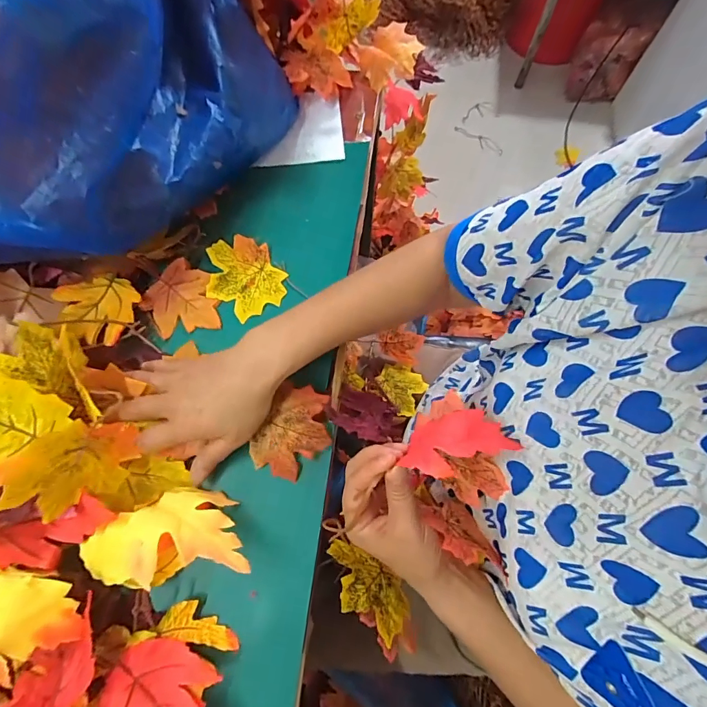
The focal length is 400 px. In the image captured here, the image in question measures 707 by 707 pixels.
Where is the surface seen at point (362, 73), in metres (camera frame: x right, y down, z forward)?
(0.013, -0.392, 0.567)

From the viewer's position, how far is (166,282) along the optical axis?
0.44 metres

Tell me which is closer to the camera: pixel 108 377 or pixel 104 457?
pixel 104 457

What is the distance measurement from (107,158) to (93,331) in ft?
0.56

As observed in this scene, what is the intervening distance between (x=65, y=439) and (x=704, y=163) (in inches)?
16.48

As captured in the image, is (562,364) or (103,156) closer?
(562,364)

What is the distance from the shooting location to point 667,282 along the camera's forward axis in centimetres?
21.0

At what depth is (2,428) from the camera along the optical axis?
1.066 feet

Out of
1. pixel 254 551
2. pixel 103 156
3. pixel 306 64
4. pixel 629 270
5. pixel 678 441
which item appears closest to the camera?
pixel 678 441

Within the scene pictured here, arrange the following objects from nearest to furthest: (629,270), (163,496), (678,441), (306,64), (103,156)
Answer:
1. (678,441)
2. (629,270)
3. (103,156)
4. (163,496)
5. (306,64)

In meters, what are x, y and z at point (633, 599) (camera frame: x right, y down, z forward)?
(0.159, 0.140, 0.230)

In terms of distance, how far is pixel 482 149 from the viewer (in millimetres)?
1465

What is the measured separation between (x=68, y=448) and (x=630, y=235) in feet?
1.30

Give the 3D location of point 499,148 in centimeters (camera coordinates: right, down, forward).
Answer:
(52.5, -73.7, 145.9)

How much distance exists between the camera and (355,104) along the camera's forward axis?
0.55 meters

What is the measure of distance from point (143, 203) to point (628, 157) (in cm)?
36.3

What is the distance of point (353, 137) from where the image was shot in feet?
1.75

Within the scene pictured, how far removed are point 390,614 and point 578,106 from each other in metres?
1.85

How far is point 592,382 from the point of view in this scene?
244 millimetres

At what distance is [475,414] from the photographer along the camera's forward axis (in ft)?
1.03

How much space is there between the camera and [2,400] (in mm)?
323

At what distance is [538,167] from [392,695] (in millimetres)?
1555

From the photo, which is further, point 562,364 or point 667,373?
point 562,364
